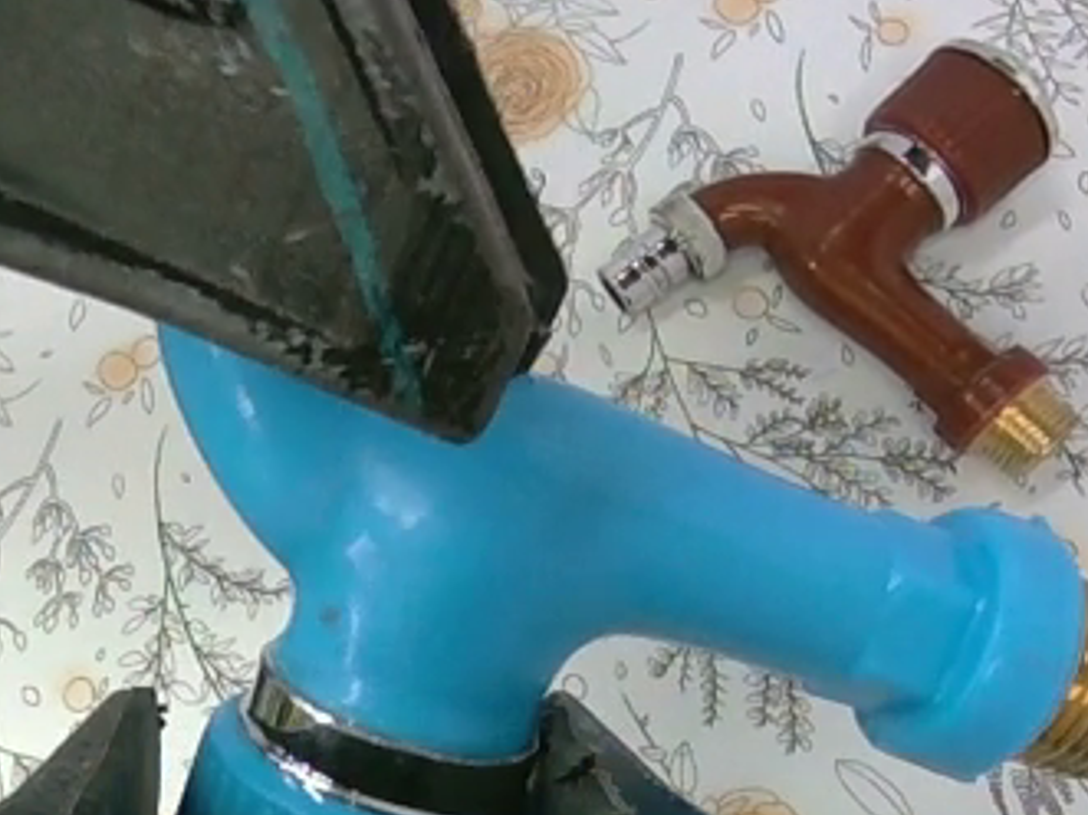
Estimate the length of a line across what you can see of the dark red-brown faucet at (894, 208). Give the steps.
Physical size ≈ 7.1 cm
Opposite edges: (843, 332), (961, 50)
Size in pixels = √((961 - 843)² + (332 - 50)²) = 306 px
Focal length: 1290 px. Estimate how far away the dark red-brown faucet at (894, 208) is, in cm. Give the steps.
Depth = focal length × physical size / size in pixels = 1290 × 7.1 / 306 = 29.9 cm
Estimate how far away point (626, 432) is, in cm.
12.7
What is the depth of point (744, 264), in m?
0.34
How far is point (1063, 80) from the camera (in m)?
0.33
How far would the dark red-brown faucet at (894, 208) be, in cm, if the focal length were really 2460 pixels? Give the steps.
Depth = focal length × physical size / size in pixels = 2460 × 7.1 / 306 = 57.1 cm
